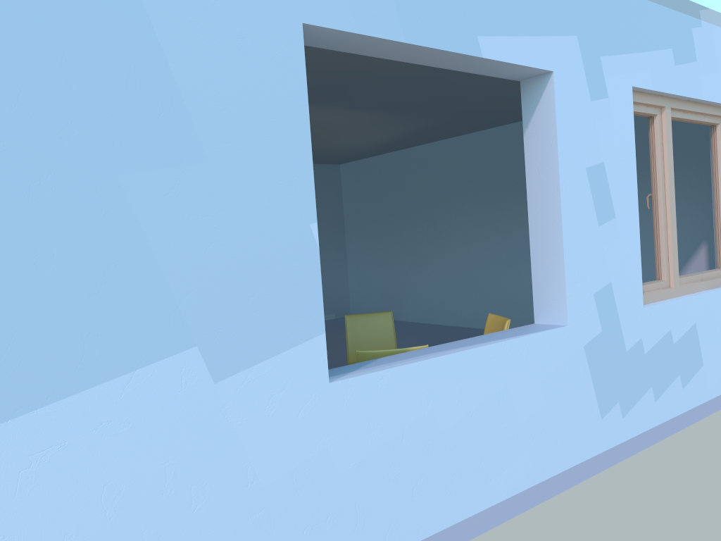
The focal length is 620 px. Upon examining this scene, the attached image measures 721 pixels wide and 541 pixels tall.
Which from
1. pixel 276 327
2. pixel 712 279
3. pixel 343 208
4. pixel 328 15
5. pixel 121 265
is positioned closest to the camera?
pixel 121 265

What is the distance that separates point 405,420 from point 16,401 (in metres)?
1.38

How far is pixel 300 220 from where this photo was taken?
2.15 metres

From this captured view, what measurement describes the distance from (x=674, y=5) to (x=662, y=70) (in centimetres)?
46

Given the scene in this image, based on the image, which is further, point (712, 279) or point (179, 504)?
point (712, 279)

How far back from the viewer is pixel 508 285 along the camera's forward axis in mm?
7512

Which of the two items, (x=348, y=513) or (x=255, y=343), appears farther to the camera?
(x=348, y=513)

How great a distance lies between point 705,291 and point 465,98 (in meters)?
2.84

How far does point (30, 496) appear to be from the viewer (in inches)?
64.1

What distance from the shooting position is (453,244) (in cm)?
823

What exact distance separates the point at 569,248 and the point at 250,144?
183 cm

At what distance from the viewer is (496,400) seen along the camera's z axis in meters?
2.79

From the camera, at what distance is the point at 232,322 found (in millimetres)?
1991

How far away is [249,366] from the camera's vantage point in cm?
203

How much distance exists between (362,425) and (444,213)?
6.24 meters

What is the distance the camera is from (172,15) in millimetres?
1877

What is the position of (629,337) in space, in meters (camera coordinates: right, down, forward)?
(1.51, 0.38, 3.50)

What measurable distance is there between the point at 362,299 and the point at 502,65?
731cm

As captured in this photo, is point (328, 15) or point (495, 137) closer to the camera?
point (328, 15)

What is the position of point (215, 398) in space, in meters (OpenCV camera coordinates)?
(-0.45, 0.40, 1.95)

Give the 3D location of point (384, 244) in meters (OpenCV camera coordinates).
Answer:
(0.36, -0.39, 9.45)

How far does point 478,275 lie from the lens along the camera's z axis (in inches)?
311

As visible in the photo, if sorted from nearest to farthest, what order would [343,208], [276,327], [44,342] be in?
[44,342], [276,327], [343,208]
